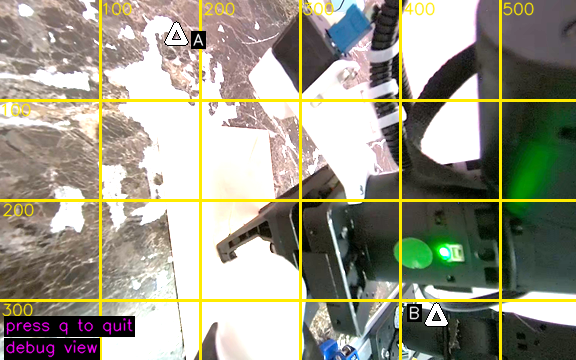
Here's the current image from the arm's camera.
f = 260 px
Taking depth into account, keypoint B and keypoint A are 47 cm apart.
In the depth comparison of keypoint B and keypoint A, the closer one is keypoint A.
